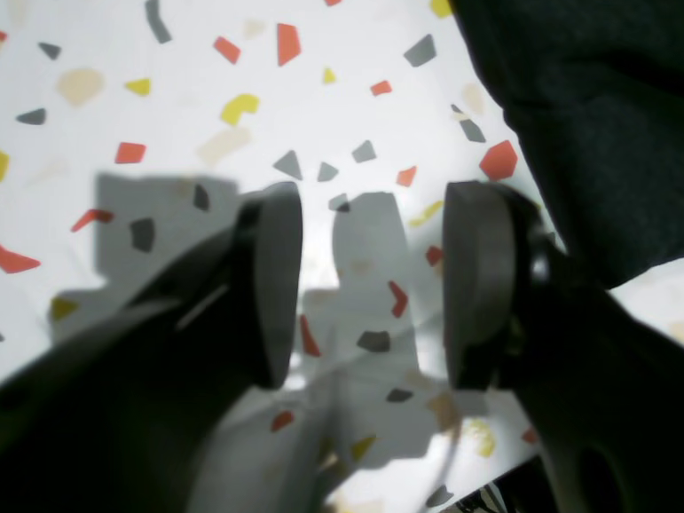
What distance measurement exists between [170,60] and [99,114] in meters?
0.027

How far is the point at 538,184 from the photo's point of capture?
0.526 feet

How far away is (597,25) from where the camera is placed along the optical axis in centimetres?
15.0

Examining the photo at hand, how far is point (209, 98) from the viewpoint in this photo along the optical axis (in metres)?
0.155

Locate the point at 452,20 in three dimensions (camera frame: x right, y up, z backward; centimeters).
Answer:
(3.8, 8.0, -15.9)

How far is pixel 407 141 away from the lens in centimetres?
15.8

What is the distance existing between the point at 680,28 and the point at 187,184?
0.171 meters

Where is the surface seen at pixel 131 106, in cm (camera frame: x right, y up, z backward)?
(-6.4, 4.6, -15.4)

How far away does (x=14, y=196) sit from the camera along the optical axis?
153mm

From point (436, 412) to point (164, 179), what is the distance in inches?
4.43

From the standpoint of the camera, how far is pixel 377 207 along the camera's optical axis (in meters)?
0.157

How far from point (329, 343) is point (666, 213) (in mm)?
119

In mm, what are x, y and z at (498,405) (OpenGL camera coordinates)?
(52, -49, -155)

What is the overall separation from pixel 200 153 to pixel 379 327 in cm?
7.9

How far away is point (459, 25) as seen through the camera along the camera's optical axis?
16.0 cm

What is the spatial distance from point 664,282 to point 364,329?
108 mm

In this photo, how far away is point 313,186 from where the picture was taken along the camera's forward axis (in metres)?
0.156

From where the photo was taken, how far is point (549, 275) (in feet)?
0.245
